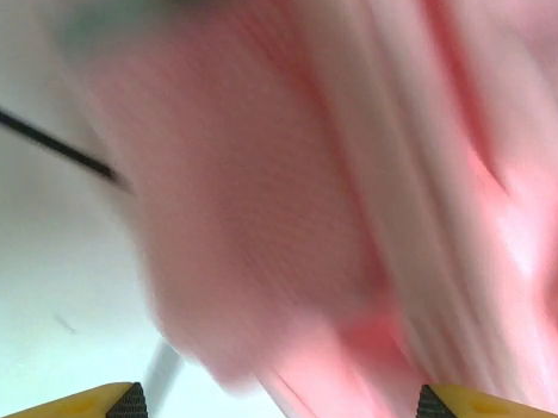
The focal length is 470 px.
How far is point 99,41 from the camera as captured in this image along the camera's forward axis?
4.87 inches

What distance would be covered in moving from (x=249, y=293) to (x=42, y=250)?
2.26 inches

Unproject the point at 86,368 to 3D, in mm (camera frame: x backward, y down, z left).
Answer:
(-131, 45, 55)

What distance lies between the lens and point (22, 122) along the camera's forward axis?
0.122 meters

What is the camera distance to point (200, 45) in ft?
0.412

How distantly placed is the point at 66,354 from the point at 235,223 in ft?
0.195

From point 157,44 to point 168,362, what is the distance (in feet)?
0.302

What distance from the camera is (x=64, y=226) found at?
5.03 inches

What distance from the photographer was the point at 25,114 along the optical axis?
123 mm

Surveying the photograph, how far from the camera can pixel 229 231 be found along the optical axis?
13.1 cm

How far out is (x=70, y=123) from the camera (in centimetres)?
12.8

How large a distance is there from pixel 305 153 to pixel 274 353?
59 millimetres

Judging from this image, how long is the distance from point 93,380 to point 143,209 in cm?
5.2

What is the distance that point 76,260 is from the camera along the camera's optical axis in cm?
12.9

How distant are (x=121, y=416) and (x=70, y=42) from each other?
95 millimetres

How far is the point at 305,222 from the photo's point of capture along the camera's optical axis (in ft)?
0.435

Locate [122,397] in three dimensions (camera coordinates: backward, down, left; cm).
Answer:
(-8.0, 3.3, 2.8)

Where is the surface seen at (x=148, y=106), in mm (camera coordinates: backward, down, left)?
(-126, -27, 35)
